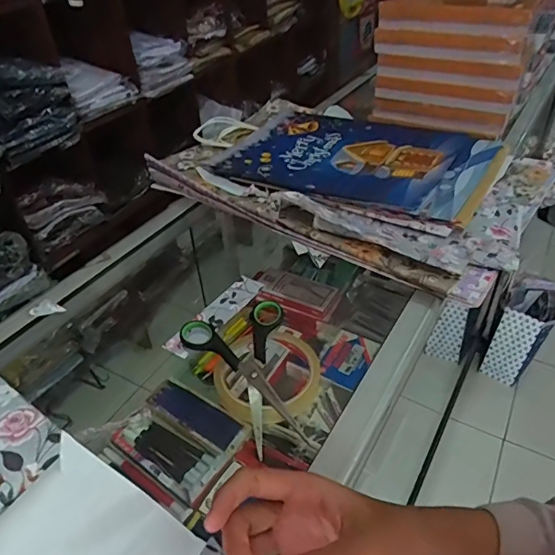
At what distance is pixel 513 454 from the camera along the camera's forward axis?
1.480m

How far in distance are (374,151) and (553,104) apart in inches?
26.43

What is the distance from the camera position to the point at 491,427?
1.752m

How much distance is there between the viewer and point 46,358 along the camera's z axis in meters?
1.408

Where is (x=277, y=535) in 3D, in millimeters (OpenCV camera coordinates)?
(0, 155, 285)

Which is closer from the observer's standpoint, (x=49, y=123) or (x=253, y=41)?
(x=49, y=123)

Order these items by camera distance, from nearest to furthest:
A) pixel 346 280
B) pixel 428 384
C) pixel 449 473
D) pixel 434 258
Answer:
pixel 434 258, pixel 346 280, pixel 449 473, pixel 428 384

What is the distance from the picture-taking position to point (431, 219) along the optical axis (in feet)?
1.799

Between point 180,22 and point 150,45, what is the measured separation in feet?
0.501

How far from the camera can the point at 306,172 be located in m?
0.649

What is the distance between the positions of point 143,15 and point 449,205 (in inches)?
57.77

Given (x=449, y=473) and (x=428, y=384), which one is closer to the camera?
(x=449, y=473)

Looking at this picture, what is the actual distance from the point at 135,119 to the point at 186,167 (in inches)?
31.90

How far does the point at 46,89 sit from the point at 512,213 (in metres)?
1.075

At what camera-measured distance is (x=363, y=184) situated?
0.620 m

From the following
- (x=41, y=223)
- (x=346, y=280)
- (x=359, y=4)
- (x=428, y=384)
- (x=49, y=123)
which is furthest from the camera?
(x=359, y=4)

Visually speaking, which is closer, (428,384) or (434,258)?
(434,258)

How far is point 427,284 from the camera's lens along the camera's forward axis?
1.601 feet

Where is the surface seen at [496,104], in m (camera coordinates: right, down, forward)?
(0.319, -0.252, 0.690)

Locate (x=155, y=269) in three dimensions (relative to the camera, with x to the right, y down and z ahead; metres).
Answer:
(-0.435, -0.027, 1.691)

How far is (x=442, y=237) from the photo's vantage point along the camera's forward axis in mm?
533

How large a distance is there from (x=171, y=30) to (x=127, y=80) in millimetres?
304

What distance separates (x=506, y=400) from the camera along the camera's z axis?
1.692 metres
